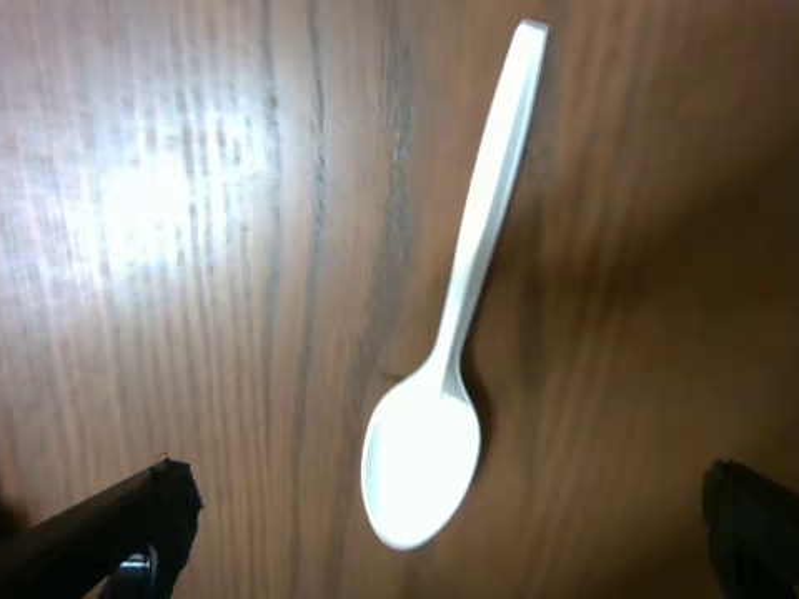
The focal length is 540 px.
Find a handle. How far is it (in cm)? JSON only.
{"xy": [518, 80], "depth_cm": 15.7}
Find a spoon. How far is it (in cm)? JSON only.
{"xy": [423, 433], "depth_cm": 19.1}
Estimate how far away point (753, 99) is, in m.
0.159
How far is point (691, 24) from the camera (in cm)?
15.2
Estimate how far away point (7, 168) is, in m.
0.167
